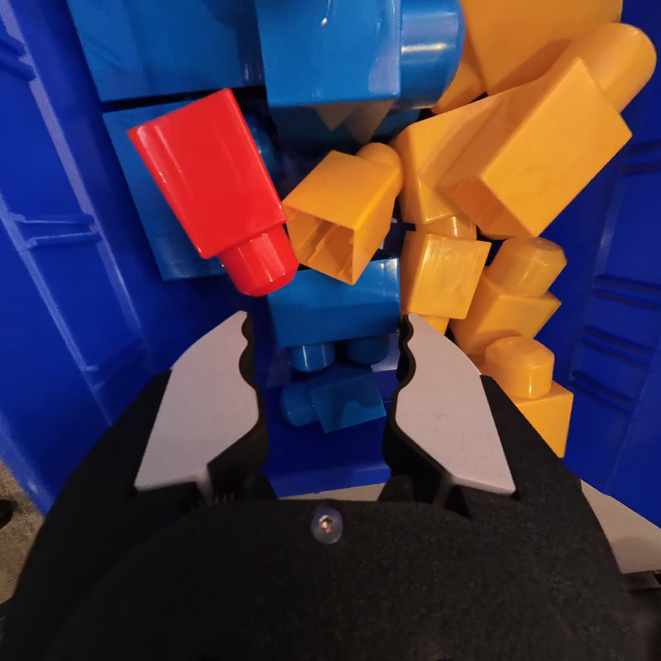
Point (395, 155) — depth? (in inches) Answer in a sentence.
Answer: The estimated depth of point (395, 155) from the camera is 4.6 inches.
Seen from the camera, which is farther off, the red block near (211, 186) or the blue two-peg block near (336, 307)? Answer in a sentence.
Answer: As for the red block near (211, 186) and the blue two-peg block near (336, 307), the farther away is the blue two-peg block.
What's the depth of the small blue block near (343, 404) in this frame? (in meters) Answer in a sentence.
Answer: Seen from the camera, the small blue block near (343, 404) lies at a depth of 0.153 meters.
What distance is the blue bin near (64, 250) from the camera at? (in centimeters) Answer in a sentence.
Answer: Measured from the camera, the blue bin near (64, 250) is 8.8 centimeters away.
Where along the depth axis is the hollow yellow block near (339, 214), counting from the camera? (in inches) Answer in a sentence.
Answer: The depth of the hollow yellow block near (339, 214) is 3.8 inches.
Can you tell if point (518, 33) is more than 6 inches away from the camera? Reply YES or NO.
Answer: NO
